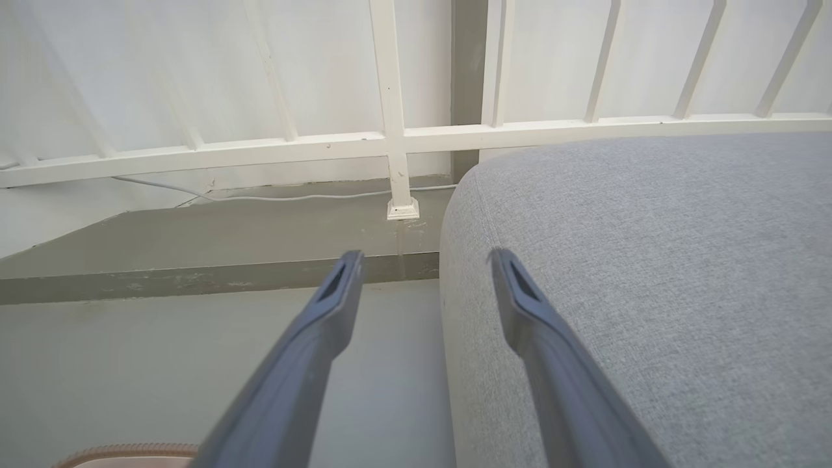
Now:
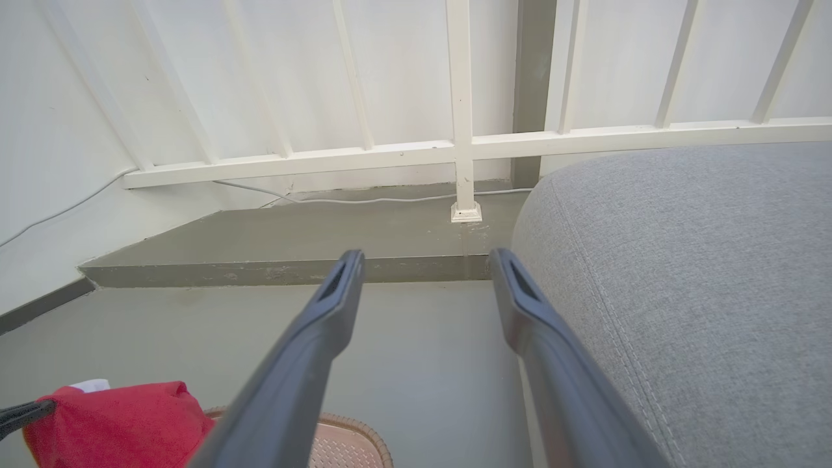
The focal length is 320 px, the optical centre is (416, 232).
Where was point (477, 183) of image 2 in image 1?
[414, 178]
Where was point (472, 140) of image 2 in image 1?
[404, 132]
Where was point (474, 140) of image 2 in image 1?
[406, 132]
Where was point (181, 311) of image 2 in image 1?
[75, 329]
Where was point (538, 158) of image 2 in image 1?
[476, 152]
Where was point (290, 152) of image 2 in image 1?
[200, 143]
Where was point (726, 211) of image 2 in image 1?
[645, 203]
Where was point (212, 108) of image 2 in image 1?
[113, 93]
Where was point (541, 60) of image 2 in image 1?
[475, 52]
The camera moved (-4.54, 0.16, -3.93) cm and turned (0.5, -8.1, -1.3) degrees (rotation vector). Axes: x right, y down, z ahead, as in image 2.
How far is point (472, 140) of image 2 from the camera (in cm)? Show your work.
Same point in image 1: (404, 132)
Lens distortion: small
Without the rotation = (404, 132) rotated by (-0.5, 8.1, 1.3) degrees = (452, 135)
Disparity in x = 452 − 472 = -20 px
Pixels from centre = 452 − 416 = 36 px
Depth = (focal length × move right − pixels from centre × move ahead) / disparity = (320 × (-4.54) − 36 × (-3.93)) / (-20) = (-1452.8 − (-141.48)) / (-20) = -1311.32 / (-20) = 65.6 cm
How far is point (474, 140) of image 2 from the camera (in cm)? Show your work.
Same point in image 1: (406, 132)
Lens distortion: small
Without the rotation = (406, 132) rotated by (-0.5, 8.1, 1.3) degrees = (454, 135)
Disparity in x = 454 − 474 = -20 px
Pixels from centre = 454 − 416 = 38 px
Depth = (focal length × move right − pixels from centre × move ahead) / disparity = (320 × (-4.54) − 38 × (-3.93)) / (-20) = (-1452.8 − (-149.34)) / (-20) = -1303.46 / (-20) = 65.2 cm
